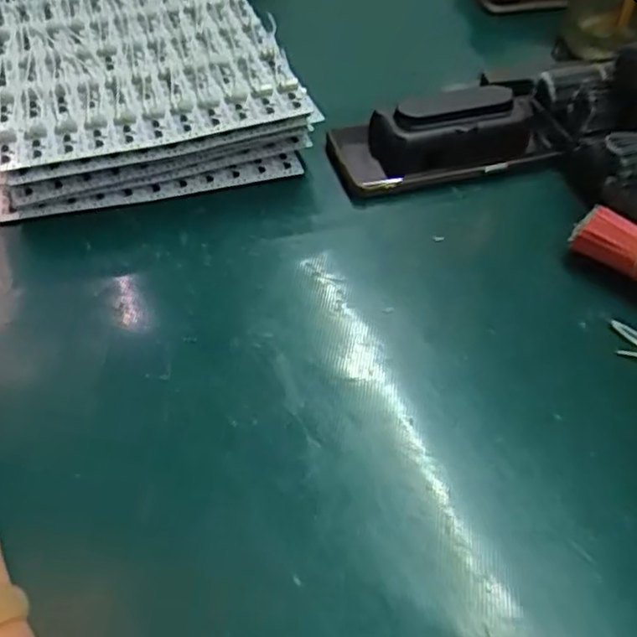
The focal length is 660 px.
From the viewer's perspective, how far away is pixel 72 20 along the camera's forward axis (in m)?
0.501

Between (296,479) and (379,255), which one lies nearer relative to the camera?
(296,479)

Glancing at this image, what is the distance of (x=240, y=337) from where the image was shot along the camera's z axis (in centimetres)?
35.4

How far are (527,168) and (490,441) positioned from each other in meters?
0.218

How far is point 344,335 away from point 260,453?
0.082 meters

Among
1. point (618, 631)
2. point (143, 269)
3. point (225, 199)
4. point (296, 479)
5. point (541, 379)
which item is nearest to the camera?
point (618, 631)

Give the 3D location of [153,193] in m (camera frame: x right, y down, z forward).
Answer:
(-0.110, -0.083, 0.439)

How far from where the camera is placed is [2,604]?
21.9cm

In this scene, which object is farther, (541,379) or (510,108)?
(510,108)

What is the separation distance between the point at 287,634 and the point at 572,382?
18.4cm

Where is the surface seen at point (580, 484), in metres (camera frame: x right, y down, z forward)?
(0.118, 0.075, 0.298)

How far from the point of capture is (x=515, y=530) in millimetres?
287

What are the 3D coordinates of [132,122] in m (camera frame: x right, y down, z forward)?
(-0.118, -0.123, 0.415)

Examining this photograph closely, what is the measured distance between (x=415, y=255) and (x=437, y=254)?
0.54 inches

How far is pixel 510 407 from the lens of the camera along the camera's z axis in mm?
324

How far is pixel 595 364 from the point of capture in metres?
0.341

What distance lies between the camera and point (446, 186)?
1.437 feet

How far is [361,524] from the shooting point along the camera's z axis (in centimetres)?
28.5

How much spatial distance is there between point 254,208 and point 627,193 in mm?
232

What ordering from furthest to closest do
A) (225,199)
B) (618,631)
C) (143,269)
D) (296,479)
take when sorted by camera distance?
(225,199)
(143,269)
(296,479)
(618,631)

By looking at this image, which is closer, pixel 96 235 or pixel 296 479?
pixel 296 479

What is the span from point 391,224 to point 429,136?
0.071 metres

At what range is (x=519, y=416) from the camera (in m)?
0.321
